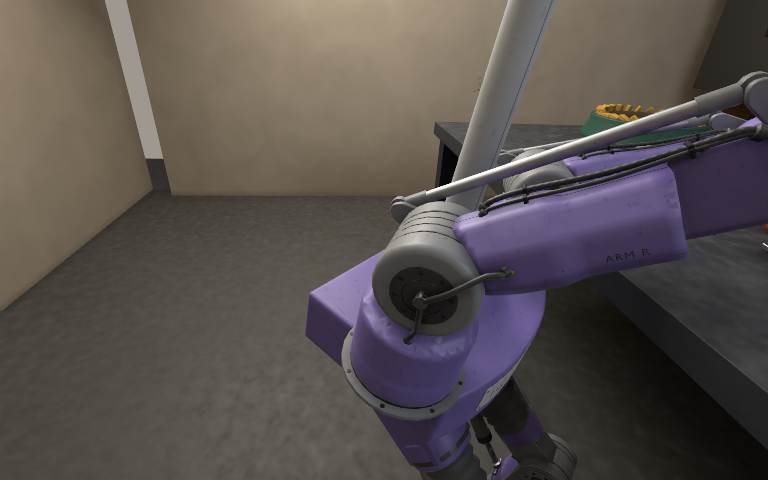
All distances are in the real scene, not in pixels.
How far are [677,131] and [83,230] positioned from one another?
3048 mm

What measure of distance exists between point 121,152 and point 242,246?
122.9 centimetres

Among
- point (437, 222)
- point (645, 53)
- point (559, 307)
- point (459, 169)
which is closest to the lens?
point (437, 222)

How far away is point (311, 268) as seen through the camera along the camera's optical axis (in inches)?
83.63

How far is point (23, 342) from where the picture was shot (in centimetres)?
153.0

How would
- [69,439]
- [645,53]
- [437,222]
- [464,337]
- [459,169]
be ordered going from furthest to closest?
[645,53]
[69,439]
[459,169]
[464,337]
[437,222]

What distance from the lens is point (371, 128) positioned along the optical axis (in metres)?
2.911

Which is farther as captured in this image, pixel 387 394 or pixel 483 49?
pixel 483 49

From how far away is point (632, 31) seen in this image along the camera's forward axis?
279.3 cm

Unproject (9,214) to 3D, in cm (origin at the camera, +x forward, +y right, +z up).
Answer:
(173.7, -174.3, 11.9)

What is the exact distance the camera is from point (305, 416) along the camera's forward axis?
128.8 centimetres

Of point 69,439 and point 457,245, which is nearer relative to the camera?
point 457,245

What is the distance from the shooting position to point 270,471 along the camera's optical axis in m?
1.119

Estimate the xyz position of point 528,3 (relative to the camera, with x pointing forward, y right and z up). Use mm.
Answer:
(405, 157, 257)

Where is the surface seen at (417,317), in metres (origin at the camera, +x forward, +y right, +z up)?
(0.374, 0.034, -0.078)

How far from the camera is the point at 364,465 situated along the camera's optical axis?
1.148 m

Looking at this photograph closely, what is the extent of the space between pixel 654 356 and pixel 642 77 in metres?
2.405

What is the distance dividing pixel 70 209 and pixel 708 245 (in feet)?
9.231

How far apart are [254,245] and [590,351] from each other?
190.3 cm

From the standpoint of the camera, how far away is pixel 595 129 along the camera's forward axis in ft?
5.213

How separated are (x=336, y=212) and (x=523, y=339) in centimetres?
235.8

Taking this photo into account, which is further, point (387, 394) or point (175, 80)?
point (175, 80)

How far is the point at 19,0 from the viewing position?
180.6 centimetres
